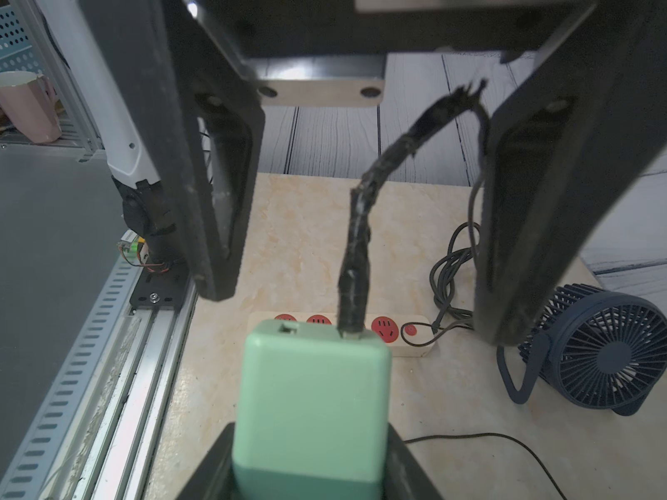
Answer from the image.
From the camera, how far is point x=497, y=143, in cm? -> About 9.5 centimetres.
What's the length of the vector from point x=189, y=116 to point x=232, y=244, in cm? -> About 3.8 centimetres.
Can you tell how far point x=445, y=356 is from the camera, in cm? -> About 39.4 centimetres.
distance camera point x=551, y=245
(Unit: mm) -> About 67 millimetres.
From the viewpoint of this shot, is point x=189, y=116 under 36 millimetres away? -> No.
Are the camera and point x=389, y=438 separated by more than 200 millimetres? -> No.
